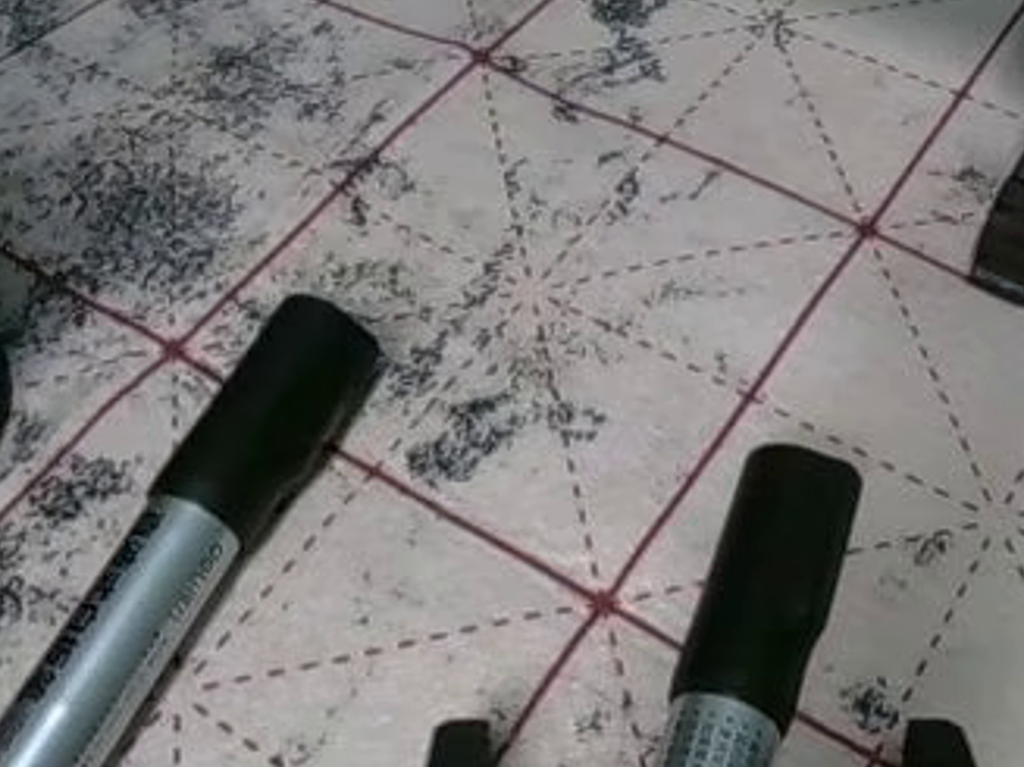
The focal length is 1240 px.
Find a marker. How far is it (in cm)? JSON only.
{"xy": [295, 389], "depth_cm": 22.0}
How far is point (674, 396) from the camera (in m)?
0.237
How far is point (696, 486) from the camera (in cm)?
22.4
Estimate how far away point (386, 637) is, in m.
0.208
